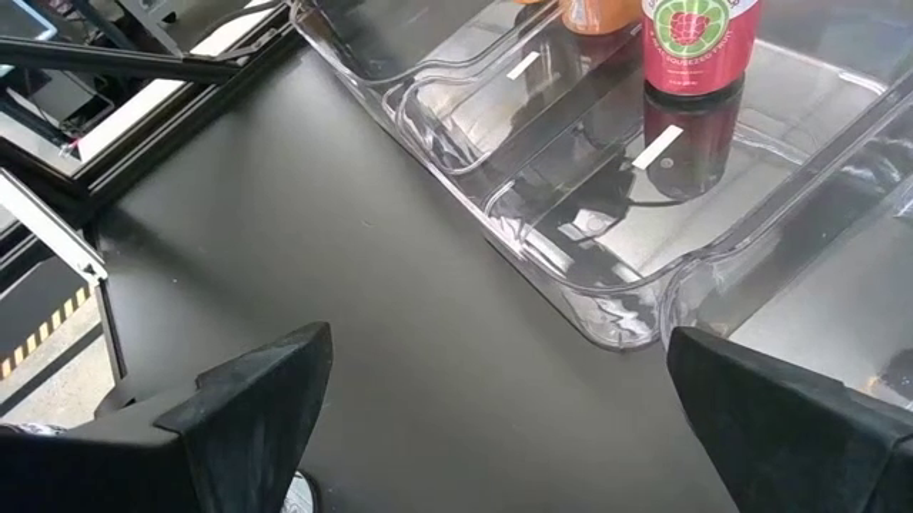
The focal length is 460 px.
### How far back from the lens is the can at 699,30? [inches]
10.2 inches

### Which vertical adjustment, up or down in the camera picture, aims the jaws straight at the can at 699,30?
Up

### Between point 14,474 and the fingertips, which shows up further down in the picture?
Point 14,474

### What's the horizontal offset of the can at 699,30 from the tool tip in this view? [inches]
Right: 5.0 inches

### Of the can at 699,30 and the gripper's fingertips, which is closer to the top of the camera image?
The can at 699,30

